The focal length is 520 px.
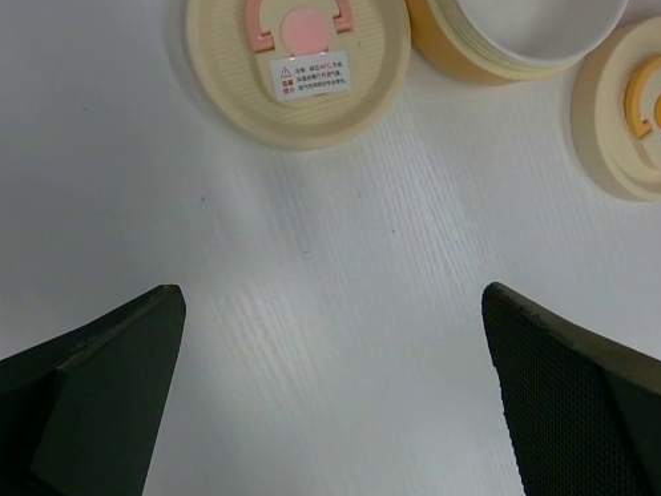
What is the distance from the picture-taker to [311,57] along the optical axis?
0.256 m

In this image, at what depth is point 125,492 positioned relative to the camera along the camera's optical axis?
11.2cm

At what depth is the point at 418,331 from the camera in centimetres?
31.3

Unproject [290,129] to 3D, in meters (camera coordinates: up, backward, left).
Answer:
(0.060, -0.263, 0.020)

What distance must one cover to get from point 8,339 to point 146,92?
0.456 feet

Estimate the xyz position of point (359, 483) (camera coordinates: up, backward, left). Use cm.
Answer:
(-14.2, -31.7, -1.8)

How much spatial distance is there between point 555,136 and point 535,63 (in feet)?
0.270

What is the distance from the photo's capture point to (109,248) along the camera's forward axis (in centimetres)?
25.9

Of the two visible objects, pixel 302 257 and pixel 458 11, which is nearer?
pixel 458 11

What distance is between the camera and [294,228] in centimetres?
28.3

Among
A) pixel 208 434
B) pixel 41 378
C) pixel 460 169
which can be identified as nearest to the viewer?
pixel 41 378

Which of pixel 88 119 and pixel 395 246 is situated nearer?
pixel 88 119

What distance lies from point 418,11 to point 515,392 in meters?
0.205

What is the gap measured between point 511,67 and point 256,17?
129mm

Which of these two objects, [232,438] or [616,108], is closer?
[232,438]

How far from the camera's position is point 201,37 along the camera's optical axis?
0.243m

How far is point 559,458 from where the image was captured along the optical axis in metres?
0.101

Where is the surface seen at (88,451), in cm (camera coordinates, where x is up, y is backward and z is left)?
(-3.7, -9.5, 4.4)

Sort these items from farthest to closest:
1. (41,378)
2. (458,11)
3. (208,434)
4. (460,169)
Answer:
1. (460,169)
2. (208,434)
3. (458,11)
4. (41,378)

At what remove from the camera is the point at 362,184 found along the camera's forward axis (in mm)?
291

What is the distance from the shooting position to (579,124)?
31.8 centimetres

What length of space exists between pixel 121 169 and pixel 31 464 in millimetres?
200

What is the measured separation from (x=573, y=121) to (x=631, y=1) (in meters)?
0.086
